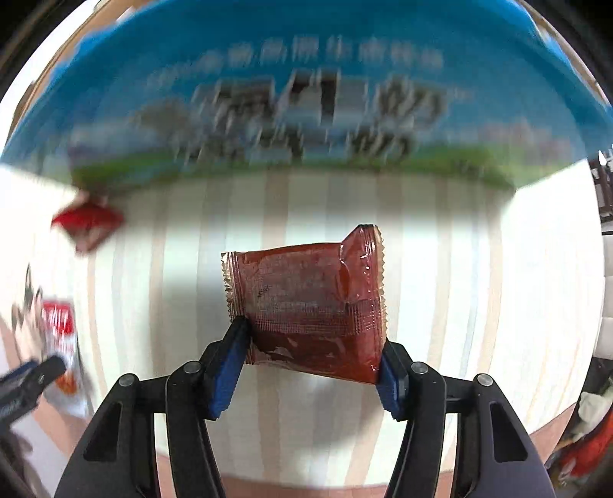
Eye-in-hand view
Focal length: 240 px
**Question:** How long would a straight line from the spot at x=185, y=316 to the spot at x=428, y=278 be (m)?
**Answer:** 0.147 m

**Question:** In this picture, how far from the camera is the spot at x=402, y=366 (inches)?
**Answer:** 2.9 in

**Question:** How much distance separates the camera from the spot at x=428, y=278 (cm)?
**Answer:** 12.3 cm

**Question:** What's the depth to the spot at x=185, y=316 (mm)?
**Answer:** 130 mm

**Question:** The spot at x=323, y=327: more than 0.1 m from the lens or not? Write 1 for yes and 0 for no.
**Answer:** 0

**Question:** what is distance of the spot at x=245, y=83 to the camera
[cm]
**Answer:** 6.5 cm

